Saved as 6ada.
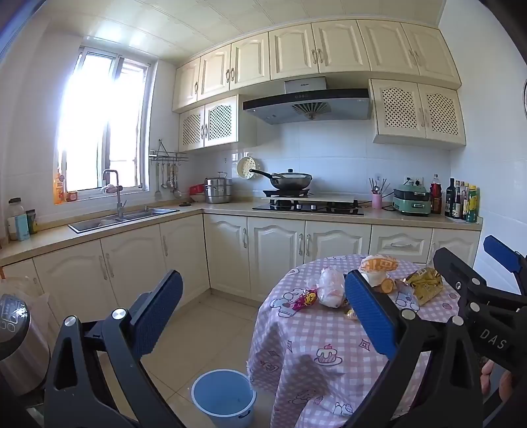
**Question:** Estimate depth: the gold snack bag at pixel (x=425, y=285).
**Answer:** approx. 38.2 centimetres

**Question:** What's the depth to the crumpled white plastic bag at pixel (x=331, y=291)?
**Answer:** approx. 41.7 centimetres

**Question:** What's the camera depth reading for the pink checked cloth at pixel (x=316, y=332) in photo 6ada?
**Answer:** approx. 34.4 centimetres

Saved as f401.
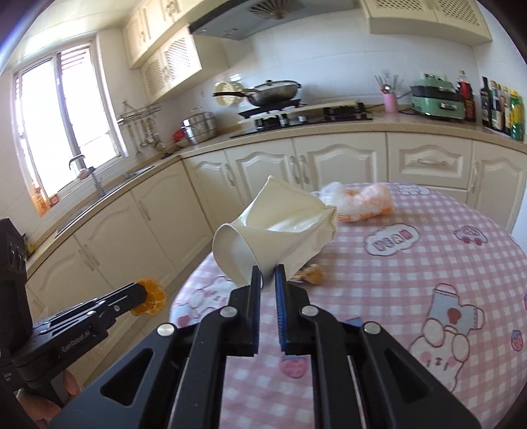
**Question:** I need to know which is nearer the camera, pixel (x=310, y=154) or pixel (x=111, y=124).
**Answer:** pixel (x=310, y=154)

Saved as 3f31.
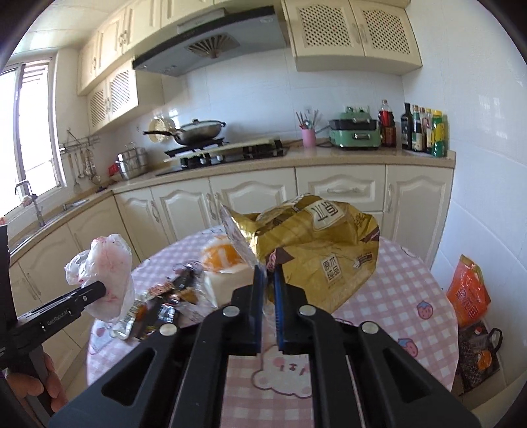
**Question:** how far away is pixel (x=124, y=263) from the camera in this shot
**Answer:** approx. 20.8 centimetres

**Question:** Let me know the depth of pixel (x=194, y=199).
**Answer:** approx. 100.1 centimetres

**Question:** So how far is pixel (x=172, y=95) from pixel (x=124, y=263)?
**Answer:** approx. 163.4 centimetres

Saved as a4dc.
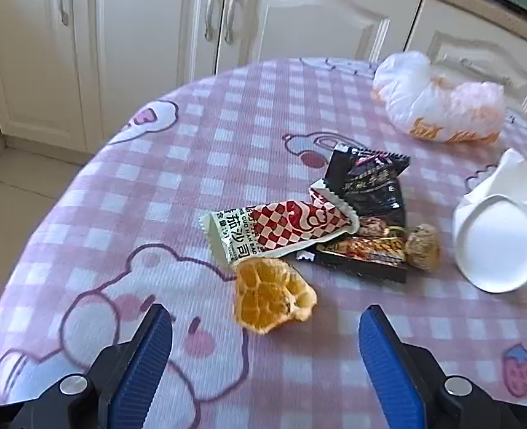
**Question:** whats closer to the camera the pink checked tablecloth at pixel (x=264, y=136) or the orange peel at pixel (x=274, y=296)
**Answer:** the orange peel

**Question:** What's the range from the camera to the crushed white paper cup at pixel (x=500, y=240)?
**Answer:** approx. 17.4 centimetres

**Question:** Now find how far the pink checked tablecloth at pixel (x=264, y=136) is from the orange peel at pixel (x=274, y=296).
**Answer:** approx. 12.5 centimetres

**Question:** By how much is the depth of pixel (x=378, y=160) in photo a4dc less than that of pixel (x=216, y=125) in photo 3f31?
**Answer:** 90.2 centimetres

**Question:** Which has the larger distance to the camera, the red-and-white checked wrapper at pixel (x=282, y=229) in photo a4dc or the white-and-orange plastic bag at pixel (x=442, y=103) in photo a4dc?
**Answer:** the white-and-orange plastic bag

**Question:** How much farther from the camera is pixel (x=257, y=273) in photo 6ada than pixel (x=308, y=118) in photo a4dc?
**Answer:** 117.7 centimetres

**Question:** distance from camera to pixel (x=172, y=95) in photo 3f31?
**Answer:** approx. 129.7 centimetres

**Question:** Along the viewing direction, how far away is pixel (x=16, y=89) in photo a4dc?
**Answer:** approx. 99.2 centimetres

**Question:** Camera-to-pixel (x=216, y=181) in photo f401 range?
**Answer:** approx. 123.1 centimetres

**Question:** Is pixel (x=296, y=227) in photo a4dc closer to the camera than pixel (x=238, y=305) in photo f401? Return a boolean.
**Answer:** false

